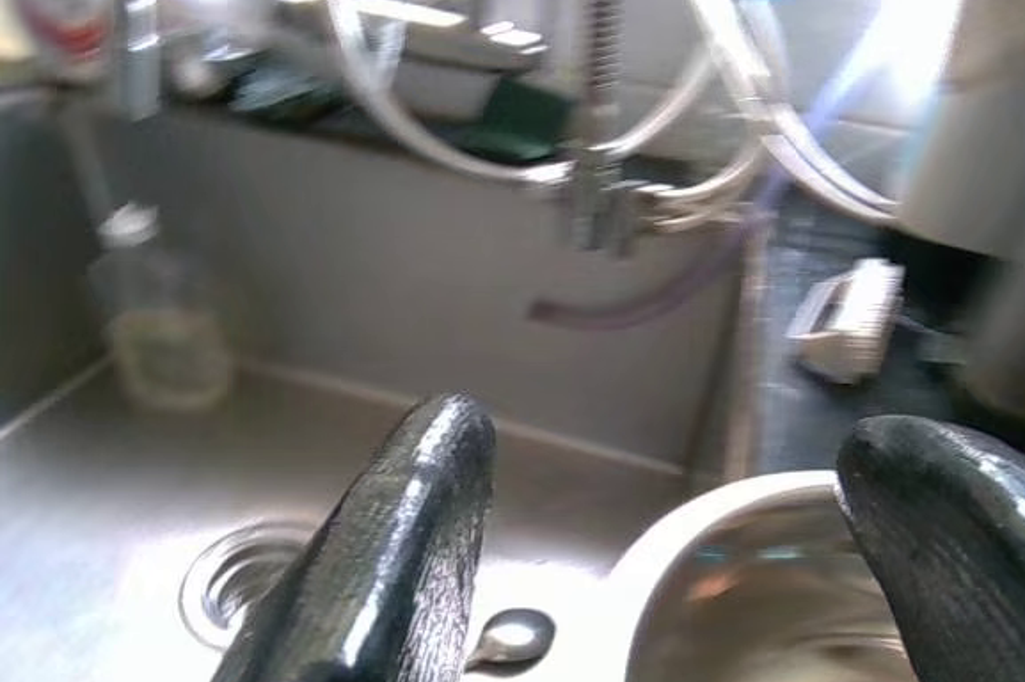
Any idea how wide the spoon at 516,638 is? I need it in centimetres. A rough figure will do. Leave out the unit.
5
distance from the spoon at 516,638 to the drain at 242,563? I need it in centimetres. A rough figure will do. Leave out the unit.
21
